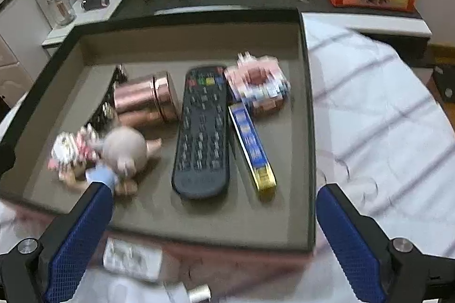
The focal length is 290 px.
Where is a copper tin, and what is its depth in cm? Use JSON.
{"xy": [148, 96], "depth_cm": 24.7}
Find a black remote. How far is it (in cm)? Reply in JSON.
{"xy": [202, 131], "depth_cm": 24.4}
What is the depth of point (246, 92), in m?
0.253
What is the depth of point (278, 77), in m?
0.257
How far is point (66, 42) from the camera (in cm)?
32.2
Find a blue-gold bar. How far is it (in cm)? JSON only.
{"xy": [253, 150], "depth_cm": 21.9}
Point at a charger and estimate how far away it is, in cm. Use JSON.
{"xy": [131, 258], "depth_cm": 16.0}
